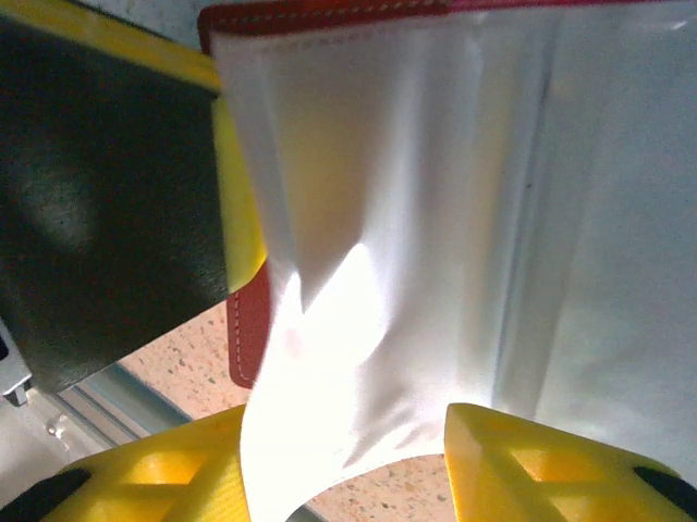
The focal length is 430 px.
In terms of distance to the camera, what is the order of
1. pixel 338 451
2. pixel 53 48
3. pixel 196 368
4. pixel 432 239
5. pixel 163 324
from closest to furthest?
pixel 53 48 < pixel 163 324 < pixel 432 239 < pixel 338 451 < pixel 196 368

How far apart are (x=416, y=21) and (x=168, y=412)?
0.199 metres

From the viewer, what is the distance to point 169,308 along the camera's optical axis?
73 mm

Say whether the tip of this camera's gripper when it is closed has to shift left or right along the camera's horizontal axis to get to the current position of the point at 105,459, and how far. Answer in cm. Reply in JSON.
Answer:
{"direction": "left", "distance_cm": 4.0}

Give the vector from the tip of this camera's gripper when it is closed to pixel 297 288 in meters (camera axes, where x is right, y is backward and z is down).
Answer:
(-0.014, -0.014, -0.029)

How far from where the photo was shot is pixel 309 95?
90mm

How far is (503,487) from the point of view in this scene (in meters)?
0.061

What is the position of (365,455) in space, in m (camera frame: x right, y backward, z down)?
(0.005, -0.133, 0.059)

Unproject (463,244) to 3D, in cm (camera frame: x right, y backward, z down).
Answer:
(2.5, -9.4, -0.5)

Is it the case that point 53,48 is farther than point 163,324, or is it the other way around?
point 163,324

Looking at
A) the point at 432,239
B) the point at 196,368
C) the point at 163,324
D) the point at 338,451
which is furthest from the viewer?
the point at 196,368

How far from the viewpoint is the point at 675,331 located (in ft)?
0.264

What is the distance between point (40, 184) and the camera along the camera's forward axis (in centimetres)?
5.3

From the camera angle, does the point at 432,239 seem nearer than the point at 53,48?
No

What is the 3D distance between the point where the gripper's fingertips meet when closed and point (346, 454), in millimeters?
47

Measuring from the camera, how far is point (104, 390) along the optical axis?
0.773ft

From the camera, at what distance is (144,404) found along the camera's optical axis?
0.216m

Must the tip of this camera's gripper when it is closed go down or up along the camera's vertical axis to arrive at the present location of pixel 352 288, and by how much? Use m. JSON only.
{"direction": "up", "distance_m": 0.029}

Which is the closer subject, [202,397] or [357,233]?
[357,233]

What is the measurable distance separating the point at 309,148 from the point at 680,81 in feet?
0.214

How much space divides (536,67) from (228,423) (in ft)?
0.278

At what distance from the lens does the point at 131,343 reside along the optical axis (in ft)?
0.237

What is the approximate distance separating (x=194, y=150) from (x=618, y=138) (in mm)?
70

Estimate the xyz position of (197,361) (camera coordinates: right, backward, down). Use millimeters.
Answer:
(-61, -171, 39)

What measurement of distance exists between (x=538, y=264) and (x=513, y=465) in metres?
0.041

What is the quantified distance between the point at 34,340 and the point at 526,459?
0.081 metres

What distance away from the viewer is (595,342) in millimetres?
89
